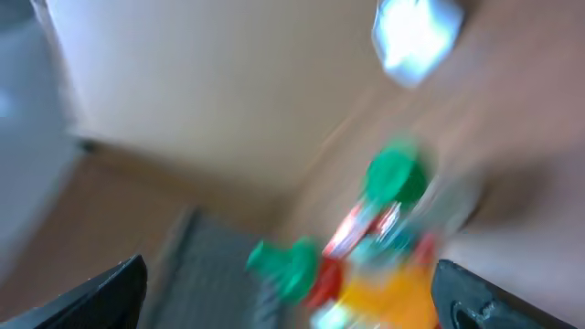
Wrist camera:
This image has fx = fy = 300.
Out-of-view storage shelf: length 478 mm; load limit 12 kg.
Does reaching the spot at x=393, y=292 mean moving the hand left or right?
right
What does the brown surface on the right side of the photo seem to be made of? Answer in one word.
Wood
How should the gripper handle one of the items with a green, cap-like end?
Approach it slowly and grip it gently, so the items next to it aren't knocked over.
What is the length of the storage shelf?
478 mm
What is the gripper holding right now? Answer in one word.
Nothing
